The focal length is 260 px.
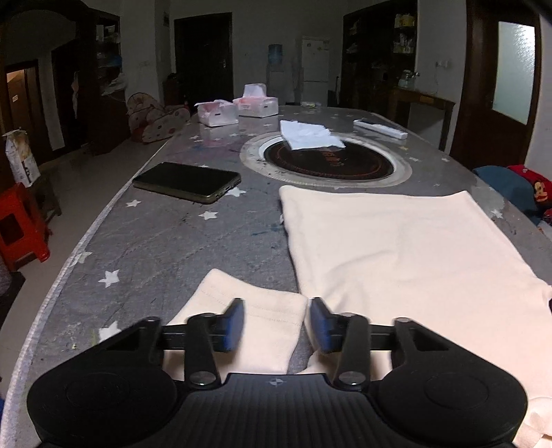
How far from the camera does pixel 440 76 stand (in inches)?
70.37

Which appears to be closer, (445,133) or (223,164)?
(223,164)

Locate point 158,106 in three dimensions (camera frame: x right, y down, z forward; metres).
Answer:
(-1.775, -2.036, 3.143)

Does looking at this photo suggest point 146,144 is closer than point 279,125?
No

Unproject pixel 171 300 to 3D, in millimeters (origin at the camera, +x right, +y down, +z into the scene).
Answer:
(-80, 44, 180)

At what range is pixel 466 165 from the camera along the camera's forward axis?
1.911m

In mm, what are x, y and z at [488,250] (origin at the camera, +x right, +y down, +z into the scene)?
(236, 9, 216)

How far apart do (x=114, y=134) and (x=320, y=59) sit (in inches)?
137.08

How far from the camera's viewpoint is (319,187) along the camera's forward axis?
1.074 feet

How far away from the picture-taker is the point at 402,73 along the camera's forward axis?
83.63 inches

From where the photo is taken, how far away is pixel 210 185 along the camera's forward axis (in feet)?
1.022

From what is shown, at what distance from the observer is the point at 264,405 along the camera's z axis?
4.9 cm

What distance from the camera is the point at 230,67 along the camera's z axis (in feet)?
12.310

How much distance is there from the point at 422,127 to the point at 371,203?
2823mm

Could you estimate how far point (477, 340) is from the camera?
13.7 centimetres

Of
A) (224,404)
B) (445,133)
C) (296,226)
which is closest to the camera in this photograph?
(224,404)

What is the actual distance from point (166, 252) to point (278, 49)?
4836 mm

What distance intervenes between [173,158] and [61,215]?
1995mm

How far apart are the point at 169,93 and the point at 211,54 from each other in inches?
43.04

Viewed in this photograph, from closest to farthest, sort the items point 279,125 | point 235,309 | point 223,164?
point 235,309
point 223,164
point 279,125

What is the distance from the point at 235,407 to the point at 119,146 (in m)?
3.959

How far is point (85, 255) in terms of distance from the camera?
218mm

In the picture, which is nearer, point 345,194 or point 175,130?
point 345,194
